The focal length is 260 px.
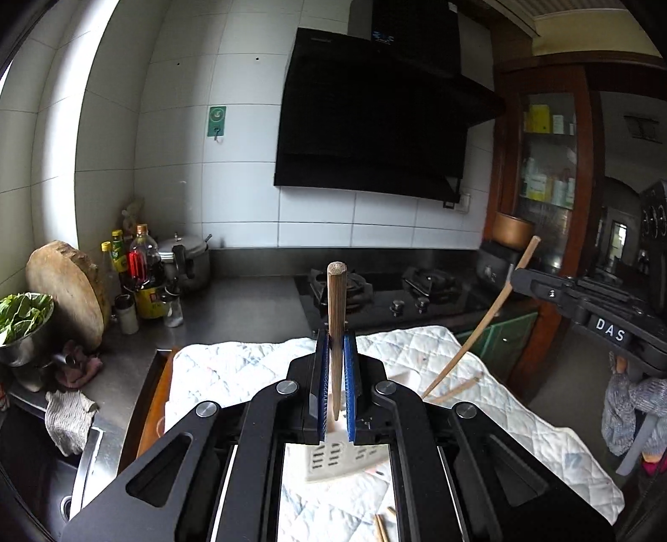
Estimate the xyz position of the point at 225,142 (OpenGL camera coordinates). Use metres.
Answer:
(-0.433, 0.509, -0.887)

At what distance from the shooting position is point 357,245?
1.198 meters

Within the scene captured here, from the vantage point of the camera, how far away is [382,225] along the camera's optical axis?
1.195 meters

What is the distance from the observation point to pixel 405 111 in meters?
0.930

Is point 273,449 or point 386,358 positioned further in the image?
point 386,358

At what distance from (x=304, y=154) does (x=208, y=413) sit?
3.247ft

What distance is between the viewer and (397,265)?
4.148 feet

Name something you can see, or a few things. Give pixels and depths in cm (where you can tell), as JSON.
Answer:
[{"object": "white slotted utensil holder", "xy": [341, 460], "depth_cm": 28.2}, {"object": "white quilted cloth", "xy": [232, 377], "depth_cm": 48.7}, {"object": "brown wooden chopstick", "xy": [336, 310], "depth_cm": 10.7}, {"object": "round chopping block", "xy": [63, 289]}, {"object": "paler chopstick", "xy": [483, 325]}]

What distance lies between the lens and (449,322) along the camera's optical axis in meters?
0.830

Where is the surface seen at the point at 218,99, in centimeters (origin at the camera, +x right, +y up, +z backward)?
(-46.7, 69.0, -80.6)

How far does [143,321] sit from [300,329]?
504 millimetres

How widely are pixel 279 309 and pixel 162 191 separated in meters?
0.697

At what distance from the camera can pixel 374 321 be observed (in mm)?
825

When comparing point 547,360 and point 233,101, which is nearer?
point 233,101

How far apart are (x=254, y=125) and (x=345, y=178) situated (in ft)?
1.438

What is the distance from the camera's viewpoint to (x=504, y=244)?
1.008 meters

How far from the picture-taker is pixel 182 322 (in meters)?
0.685

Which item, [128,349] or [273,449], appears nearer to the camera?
[273,449]
